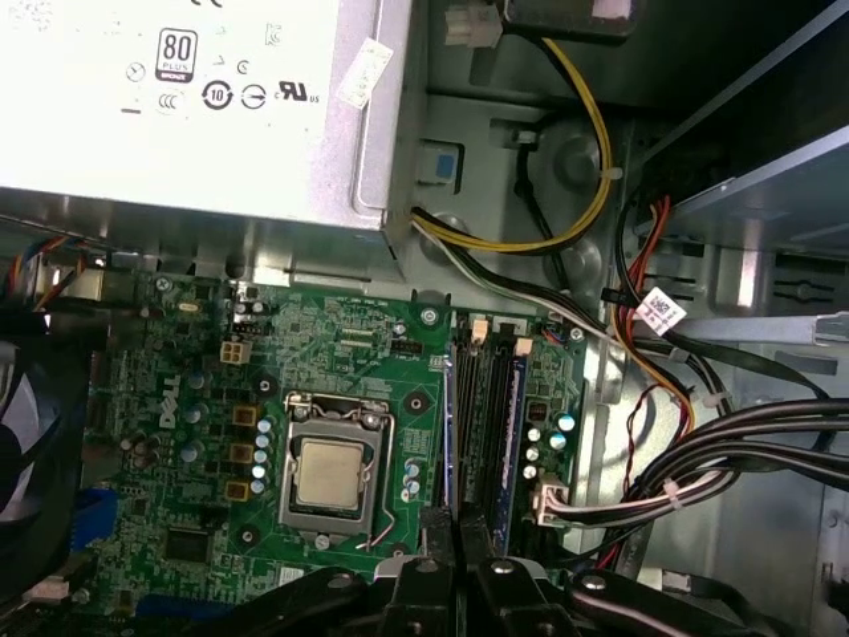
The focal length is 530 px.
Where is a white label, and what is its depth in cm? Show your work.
Position in the image: (658, 311)
Edges: (646, 297), (673, 324)
Size in the image = √((673 - 646)² + (324 - 297)²) = 38 px
Real size ≈ 1.3 cm
Distance from the camera = focal length × real size / size in the image = 530 × 1.3 / 38 = 18.1 cm
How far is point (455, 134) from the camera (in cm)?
26.9
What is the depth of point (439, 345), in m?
0.258
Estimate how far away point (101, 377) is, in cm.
25.8
